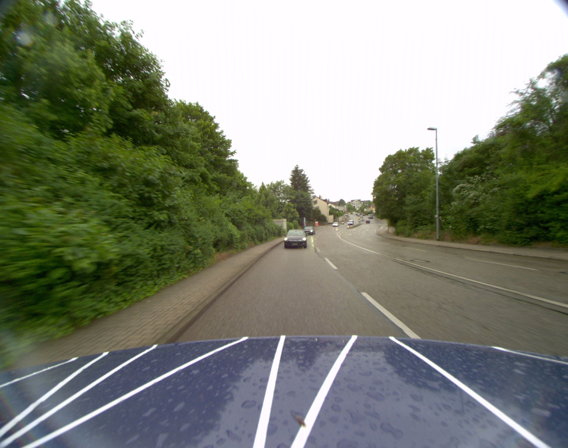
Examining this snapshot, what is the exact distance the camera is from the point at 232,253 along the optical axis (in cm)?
1201

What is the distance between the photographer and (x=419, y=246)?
52.9ft

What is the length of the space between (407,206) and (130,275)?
29.9 m

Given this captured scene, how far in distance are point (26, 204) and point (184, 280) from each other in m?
3.91

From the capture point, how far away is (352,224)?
69449 millimetres

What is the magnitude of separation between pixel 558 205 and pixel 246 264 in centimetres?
1595

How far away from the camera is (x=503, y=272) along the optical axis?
7010mm

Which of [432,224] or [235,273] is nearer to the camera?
[235,273]

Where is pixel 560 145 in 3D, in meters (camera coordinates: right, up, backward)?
(15.46, 4.37, -12.02)

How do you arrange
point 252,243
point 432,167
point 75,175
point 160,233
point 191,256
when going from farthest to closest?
point 432,167 → point 252,243 → point 191,256 → point 160,233 → point 75,175

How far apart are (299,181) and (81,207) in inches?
2690

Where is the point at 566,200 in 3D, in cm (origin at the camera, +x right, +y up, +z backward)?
(1337, 109, -1013)

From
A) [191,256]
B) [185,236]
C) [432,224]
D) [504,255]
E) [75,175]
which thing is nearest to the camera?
[75,175]

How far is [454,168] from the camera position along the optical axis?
66.0 feet

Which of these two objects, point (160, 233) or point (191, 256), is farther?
point (191, 256)

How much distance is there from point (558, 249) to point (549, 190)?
3052 mm

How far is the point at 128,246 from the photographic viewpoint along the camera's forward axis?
4.63 metres

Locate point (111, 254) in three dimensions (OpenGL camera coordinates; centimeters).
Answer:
(-329, -59, -402)

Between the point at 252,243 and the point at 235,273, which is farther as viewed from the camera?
the point at 252,243

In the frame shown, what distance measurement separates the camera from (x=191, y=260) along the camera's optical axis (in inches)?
281

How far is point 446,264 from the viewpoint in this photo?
28.5ft

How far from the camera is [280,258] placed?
11582 mm

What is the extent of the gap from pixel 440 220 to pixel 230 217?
756 inches
